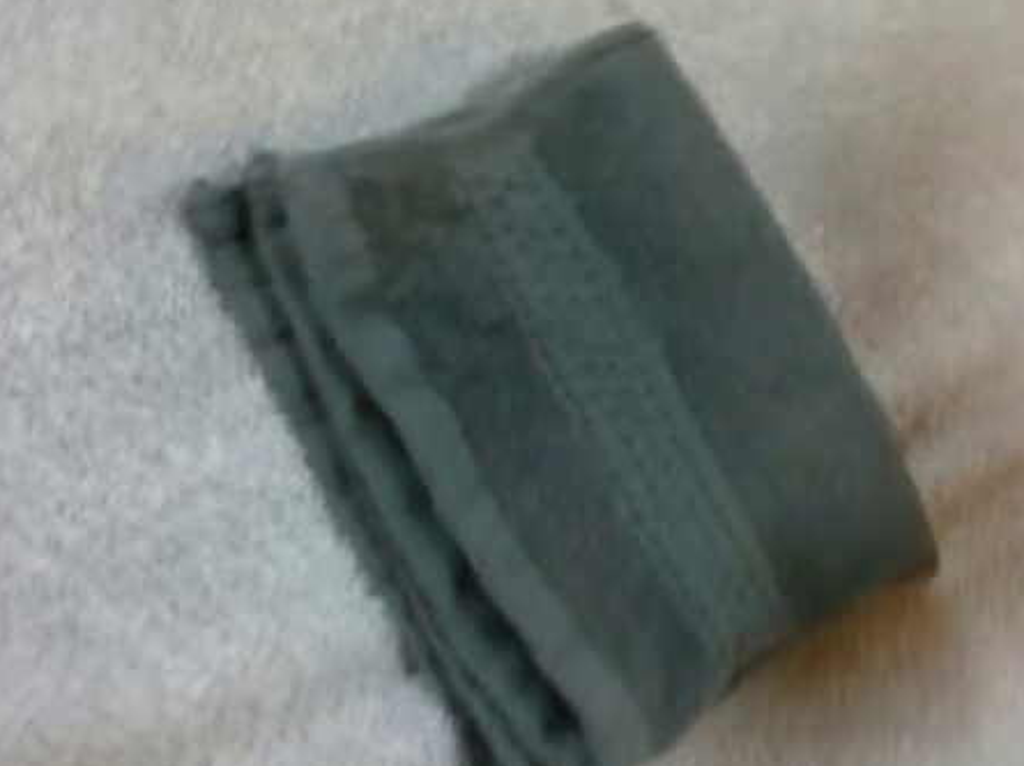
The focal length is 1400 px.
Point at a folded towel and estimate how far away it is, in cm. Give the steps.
Position in the image: (564, 449)
Edge pixels: (422, 123), (730, 683)
Size in pixels = √((730 − 422)² + (683 − 123)²) = 639 px
Actual size ≈ 14.0 cm
Depth = focal length × actual size / size in pixels = 1400 × 14.0 / 639 = 30.7 cm
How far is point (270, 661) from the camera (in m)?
0.27
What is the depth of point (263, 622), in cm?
27.0
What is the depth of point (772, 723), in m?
0.35
